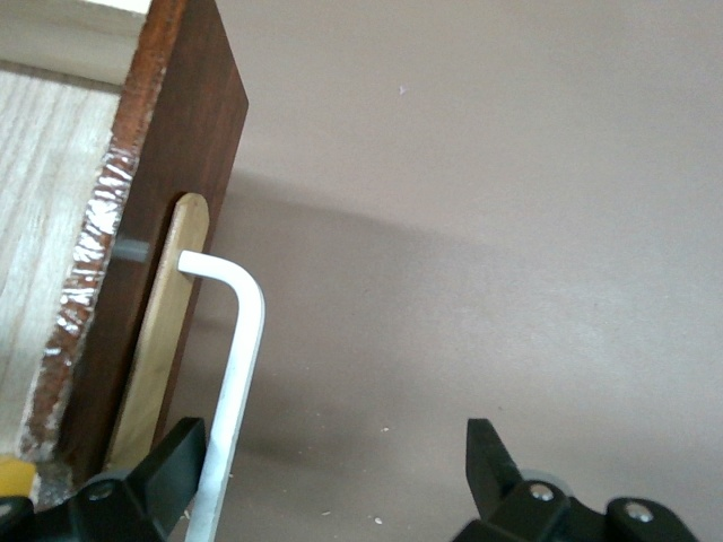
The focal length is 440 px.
1. To aim at the drawer @ column 124, row 104, where should the TCP go, across and up or down? Measure in inches. Count right and up as positive.
[-2, +4]
